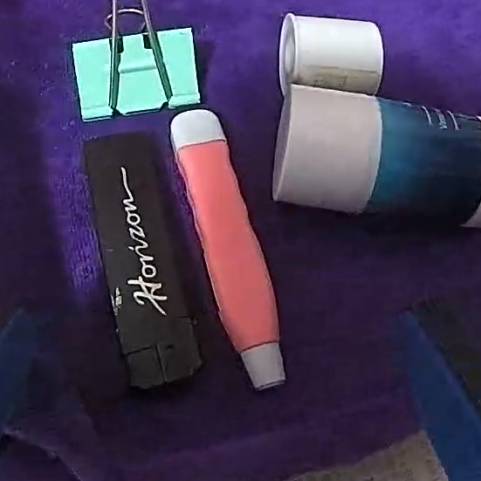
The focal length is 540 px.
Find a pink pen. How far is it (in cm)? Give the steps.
Location: (235, 260)
Endpoints: (204, 256), (257, 241)
Span in pixels = sqrt((257 - 204)^2 + (256 - 241)^2) = 55 px
Physical span ≈ 1.6 cm
Distance = focal length * physical span / span in pixels = 540 * 1.6 / 55 = 15.7 cm
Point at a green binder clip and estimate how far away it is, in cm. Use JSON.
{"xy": [124, 75], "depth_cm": 17.8}
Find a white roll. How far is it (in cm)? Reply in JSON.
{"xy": [322, 51], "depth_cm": 17.1}
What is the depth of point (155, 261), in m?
0.147
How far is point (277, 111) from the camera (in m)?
0.189
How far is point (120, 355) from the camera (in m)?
0.141
